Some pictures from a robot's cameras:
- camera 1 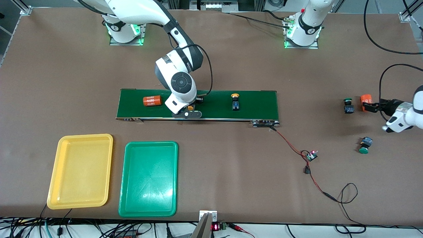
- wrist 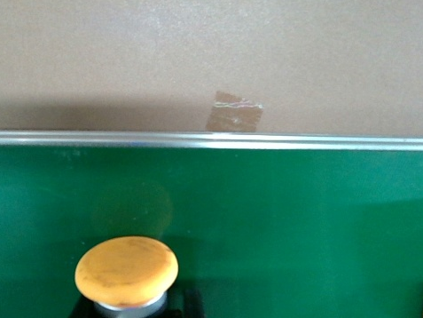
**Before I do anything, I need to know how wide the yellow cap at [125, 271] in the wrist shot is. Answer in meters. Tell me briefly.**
Looks like 0.040 meters.

